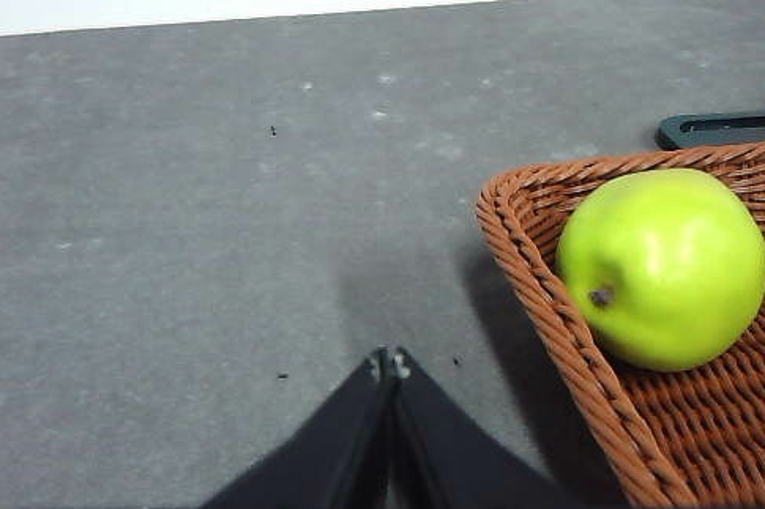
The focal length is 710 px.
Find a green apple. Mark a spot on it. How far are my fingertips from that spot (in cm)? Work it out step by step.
Where the fingertips would meet: pixel (388, 372), depth ≈ 13.3 cm
Green apple: pixel (663, 262), depth ≈ 23.9 cm
Forward = object depth − fingertip depth = 23.9 − 13.3 = 10.6 cm
Right of the fingertips ≈ 9.1 cm
Down from the fingertips ≈ -1.5 cm
Total distance = √(forward² + right² + down²) = √(10.6² + 9.1² + (-1.5)²) = 14.1 cm
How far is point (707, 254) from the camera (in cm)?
24.2
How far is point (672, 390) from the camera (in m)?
0.27
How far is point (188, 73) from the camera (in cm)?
59.3
